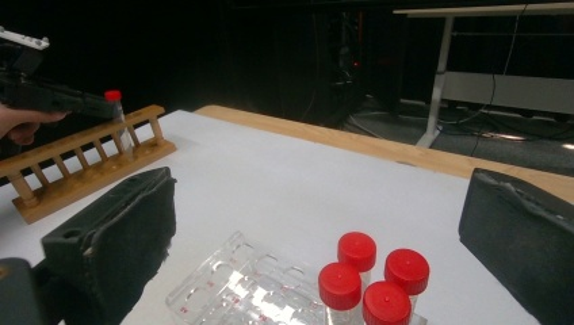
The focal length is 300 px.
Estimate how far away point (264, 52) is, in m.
1.67
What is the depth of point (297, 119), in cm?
183.3
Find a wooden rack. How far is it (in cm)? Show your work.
Pixel: (41, 201)
Opposite edges: (77, 133), (103, 185)
Size in the image = √((103 − 77)² + (185 − 133)²) = 58 px
True size ≈ 8.8 cm
Depth = focal length × true size ÷ size in the image = 300 × 8.8 ÷ 58 = 45.5 cm
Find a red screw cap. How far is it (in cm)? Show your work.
Pixel: (358, 247)
Opposite edges: (337, 251), (375, 251)
Size in the image = 375 − 337 = 38 px
True size ≈ 2.0 cm
Depth = focal length × true size ÷ size in the image = 300 × 2.0 ÷ 38 = 15.8 cm
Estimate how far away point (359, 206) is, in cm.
37.0
